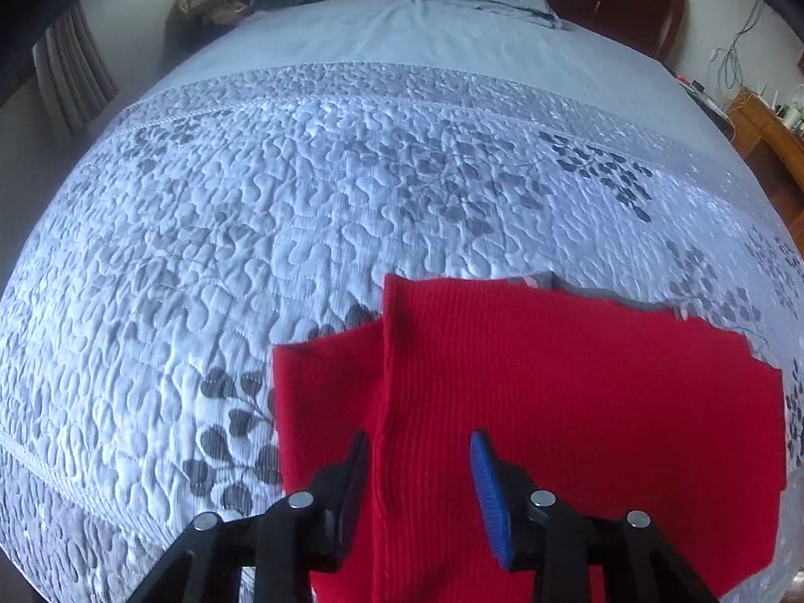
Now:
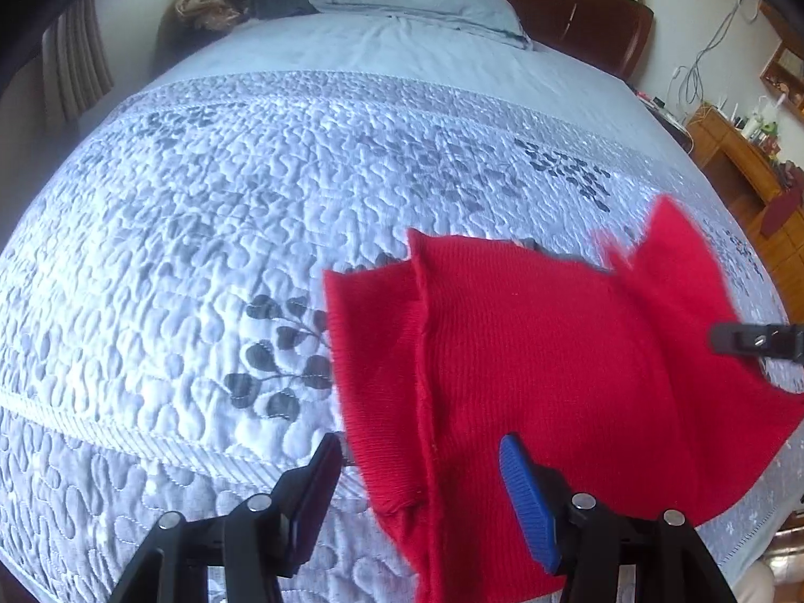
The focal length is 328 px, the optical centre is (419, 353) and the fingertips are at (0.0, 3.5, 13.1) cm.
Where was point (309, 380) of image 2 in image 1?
[262, 473]
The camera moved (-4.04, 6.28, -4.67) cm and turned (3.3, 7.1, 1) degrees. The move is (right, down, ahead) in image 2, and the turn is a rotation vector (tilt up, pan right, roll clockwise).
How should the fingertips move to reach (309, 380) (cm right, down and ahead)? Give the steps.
Same point in image 1: (262, 473)
Lens distortion: too large to triangulate
Depth by eye ≈ 19.2 cm
Right of the camera ≈ -6.7 cm
Down from the camera ≈ 1.6 cm
From the fingertips = (right, down, depth) − fingertips = (-6.7, 1.6, 19.2) − (0.0, 3.5, 13.1) = (-6.7, -1.9, 6.1) cm
Between the fingers? no
